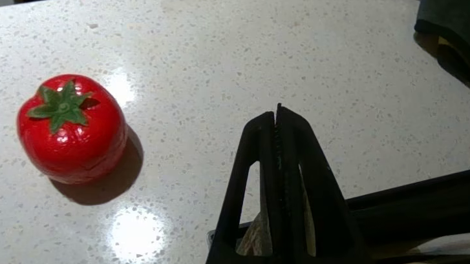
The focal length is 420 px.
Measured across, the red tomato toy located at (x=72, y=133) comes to 7.6 cm.
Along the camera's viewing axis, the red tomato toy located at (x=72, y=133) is 28.3 cm out.
